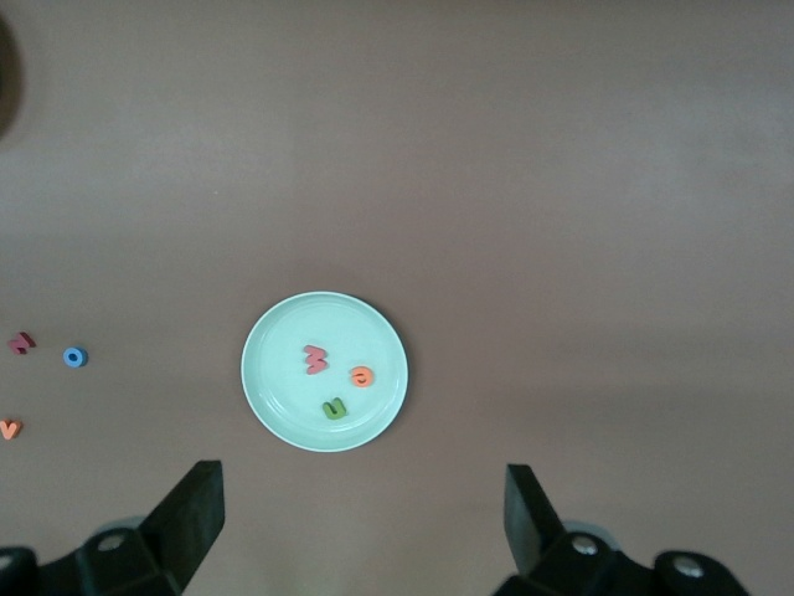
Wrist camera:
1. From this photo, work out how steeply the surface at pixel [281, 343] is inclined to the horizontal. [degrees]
7°
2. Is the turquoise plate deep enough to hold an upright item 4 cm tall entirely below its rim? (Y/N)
N
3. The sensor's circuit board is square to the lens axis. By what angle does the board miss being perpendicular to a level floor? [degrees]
80°
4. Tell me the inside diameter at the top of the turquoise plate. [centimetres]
19 cm
